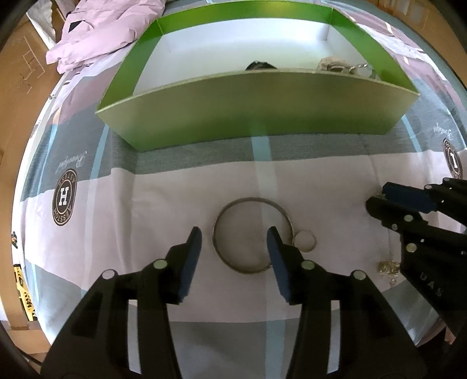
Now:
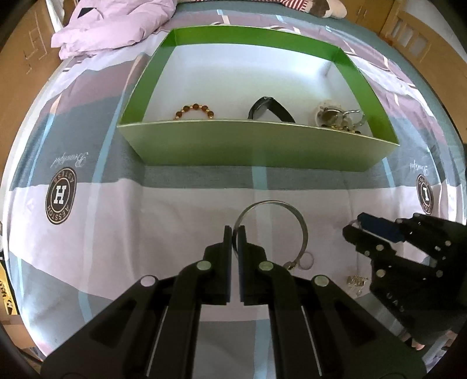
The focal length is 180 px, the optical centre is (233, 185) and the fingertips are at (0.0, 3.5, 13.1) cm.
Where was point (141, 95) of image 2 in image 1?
[125, 80]
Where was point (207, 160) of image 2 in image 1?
[199, 136]
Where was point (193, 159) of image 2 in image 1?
[184, 136]
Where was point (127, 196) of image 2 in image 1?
[117, 185]
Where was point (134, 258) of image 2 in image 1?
[125, 251]
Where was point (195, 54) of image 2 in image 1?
[183, 39]
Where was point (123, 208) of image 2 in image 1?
[113, 199]
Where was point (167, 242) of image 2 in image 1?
[158, 230]
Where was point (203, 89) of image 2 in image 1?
[193, 68]
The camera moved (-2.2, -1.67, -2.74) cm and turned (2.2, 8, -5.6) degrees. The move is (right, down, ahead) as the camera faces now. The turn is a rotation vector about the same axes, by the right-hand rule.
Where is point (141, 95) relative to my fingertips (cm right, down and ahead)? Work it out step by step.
In image 1: (125, 80)
Lens distortion: too large to triangulate
Estimated depth ≈ 14.4 cm
Right of the camera ≈ -9.0 cm
Down from the camera ≈ -8.9 cm
From the fingertips = (right, down, depth) − fingertips = (-9.0, -8.9, 14.4) − (0.0, 3.5, 13.1) = (-9.0, -12.4, 1.3) cm
Between the fingers? no
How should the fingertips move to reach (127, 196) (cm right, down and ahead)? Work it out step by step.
In image 1: (117, 185)
Lens distortion: too large to triangulate
Estimated depth ≈ 15.0 cm
Right of the camera ≈ -10.1 cm
Down from the camera ≈ 1.0 cm
From the fingertips = (right, down, depth) − fingertips = (-10.1, 1.0, 15.0) − (0.0, 3.5, 13.1) = (-10.1, -2.5, 1.9) cm
Between the fingers? no
